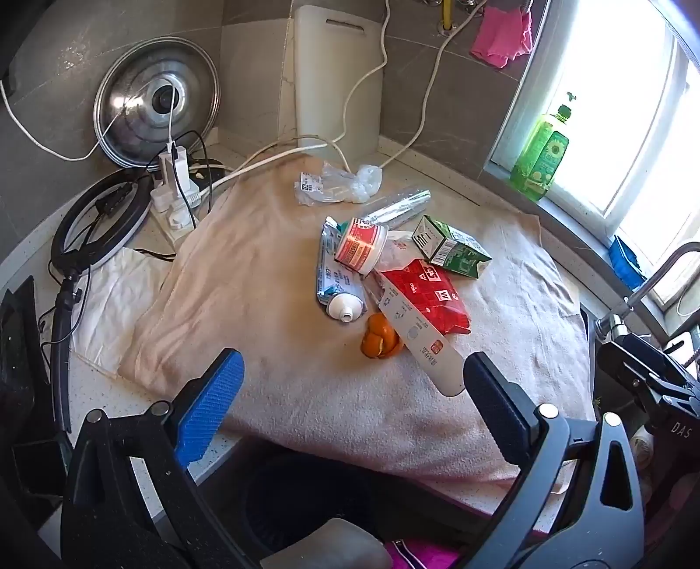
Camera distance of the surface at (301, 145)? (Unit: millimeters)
455
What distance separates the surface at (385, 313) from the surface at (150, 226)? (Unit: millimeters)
392
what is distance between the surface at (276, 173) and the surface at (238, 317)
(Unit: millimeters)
298
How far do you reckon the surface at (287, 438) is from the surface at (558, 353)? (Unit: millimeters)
379
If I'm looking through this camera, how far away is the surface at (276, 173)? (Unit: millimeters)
459
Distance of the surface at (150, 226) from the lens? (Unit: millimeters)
349
